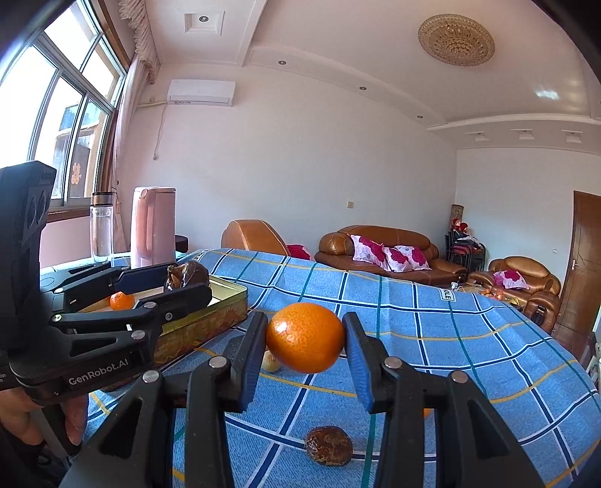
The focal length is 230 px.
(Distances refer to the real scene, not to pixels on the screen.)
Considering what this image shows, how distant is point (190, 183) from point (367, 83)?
2603mm

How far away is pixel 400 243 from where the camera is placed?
3020 millimetres

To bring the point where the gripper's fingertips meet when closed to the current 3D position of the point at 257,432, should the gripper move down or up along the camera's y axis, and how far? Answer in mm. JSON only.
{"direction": "down", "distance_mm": 116}

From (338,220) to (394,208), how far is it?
1001mm

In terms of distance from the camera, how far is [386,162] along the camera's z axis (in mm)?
3075

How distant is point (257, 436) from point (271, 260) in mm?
428

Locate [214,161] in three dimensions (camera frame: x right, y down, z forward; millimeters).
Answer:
(-997, -1088, 2290)

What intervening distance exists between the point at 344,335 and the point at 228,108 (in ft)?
9.400

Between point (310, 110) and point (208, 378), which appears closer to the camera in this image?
point (208, 378)

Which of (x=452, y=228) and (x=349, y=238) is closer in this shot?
(x=349, y=238)

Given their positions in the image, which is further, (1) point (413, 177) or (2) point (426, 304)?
(1) point (413, 177)

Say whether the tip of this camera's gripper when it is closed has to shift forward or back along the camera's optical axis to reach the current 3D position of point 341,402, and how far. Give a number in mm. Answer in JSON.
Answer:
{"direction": "forward", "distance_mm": 75}

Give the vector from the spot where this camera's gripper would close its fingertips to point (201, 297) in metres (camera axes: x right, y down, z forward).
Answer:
(-0.068, -0.011, 0.011)

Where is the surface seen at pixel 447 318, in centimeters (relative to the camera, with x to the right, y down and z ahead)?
(27.6, 11.4, 36.7)

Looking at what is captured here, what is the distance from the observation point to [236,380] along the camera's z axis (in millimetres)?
68

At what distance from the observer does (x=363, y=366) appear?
7.6cm

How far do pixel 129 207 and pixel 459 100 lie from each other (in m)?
4.495

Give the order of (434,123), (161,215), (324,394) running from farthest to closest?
1. (434,123)
2. (161,215)
3. (324,394)

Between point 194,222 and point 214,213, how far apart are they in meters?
0.256

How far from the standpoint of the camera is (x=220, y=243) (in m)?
2.364

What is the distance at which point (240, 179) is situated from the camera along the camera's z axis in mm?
2451

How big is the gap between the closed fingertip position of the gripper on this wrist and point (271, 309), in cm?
29.3

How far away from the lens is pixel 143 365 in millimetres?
77

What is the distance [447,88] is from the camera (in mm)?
1954

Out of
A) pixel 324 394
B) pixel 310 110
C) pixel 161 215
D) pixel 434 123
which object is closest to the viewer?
pixel 324 394

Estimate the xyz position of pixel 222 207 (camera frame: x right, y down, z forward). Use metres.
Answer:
(-0.910, -0.574, 2.453)

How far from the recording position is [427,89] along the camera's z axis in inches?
84.05
